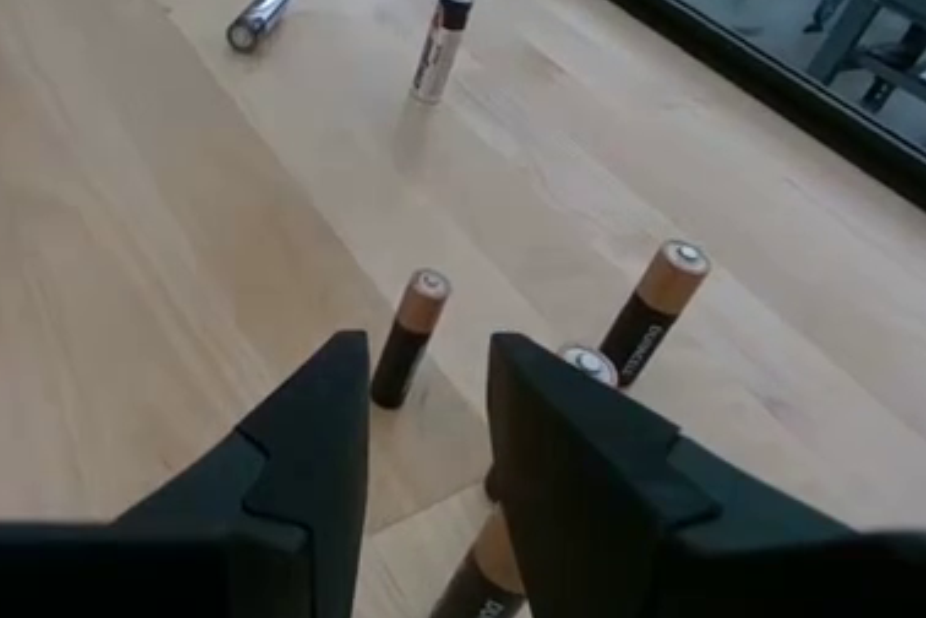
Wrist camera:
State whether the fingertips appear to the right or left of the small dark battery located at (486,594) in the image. left
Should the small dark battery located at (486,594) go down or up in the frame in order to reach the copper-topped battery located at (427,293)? up
